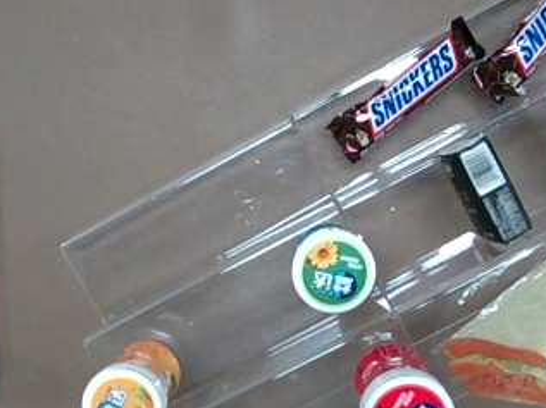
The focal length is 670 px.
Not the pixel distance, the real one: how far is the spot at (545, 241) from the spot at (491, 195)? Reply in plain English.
Taking depth into account, the spot at (545, 241) and the spot at (491, 195) are 4.8 centimetres apart.
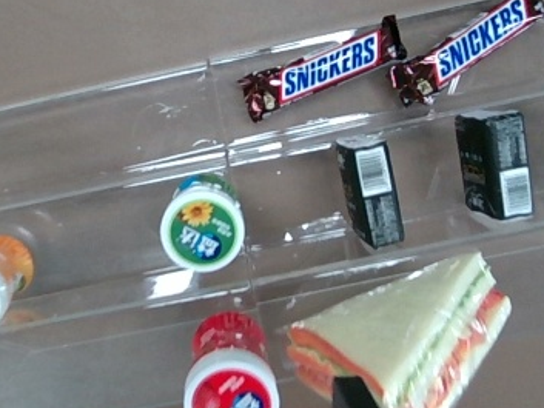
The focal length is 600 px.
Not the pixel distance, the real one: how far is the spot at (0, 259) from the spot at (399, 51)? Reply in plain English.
Taking depth into account, the spot at (0, 259) and the spot at (399, 51) are 35.4 centimetres apart.
